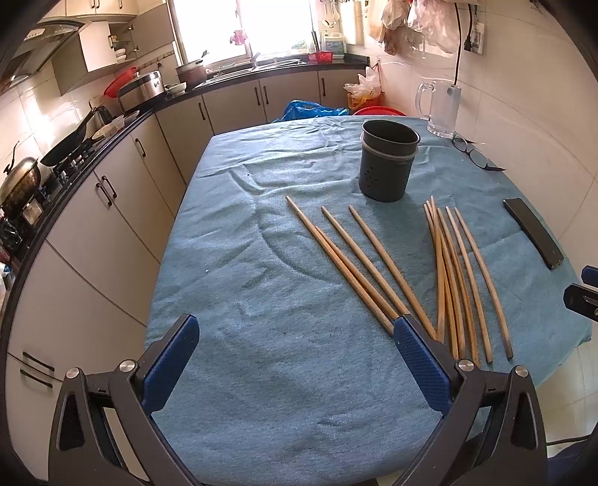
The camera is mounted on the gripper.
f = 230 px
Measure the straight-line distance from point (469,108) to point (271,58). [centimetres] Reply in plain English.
The segment joining point (469,108) and point (271,58) has a length of 152.4 centimetres.

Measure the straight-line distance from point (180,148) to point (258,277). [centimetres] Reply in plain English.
The segment joining point (180,148) and point (258,277) has a length of 155.5 centimetres.

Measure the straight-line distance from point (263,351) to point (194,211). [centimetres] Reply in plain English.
The segment joining point (263,351) and point (194,211) has a length of 25.4 centimetres.

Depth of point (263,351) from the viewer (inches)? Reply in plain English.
From the lens, point (263,351) is about 7.8 inches away.

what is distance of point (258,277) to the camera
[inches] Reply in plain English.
From where the picture was taken, point (258,277) is about 10.0 inches away.

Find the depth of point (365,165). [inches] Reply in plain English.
The z-distance from the camera to point (365,165) is 11.6 inches.

